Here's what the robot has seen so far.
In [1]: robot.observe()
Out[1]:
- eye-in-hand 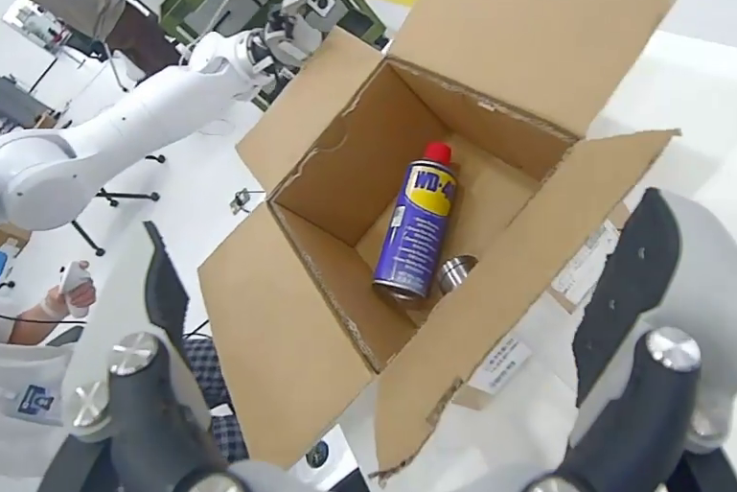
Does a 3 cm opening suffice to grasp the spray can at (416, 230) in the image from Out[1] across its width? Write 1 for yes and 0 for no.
0

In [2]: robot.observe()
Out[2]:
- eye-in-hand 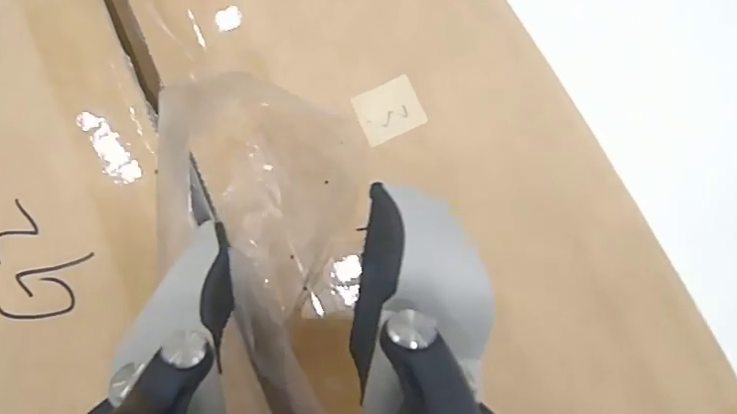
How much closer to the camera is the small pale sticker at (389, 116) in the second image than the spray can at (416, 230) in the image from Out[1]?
37.5 cm.

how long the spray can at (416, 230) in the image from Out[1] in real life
19.8 cm.

